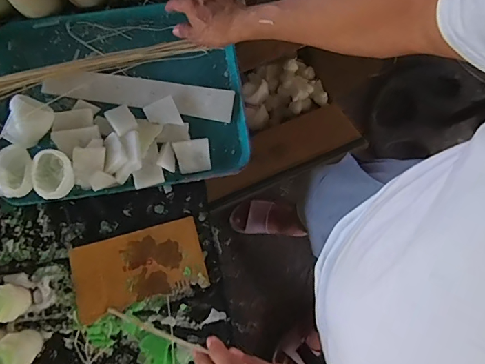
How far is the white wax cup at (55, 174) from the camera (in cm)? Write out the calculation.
Opposite edges: (53, 149), (53, 200)
Real size ≈ 8.6 cm
Size in pixels = 200 − 149 = 51 px
Focal length ≈ 400 px
Distance = focal length × real size / size in pixels = 400 × 8.6 / 51 = 67.5 cm
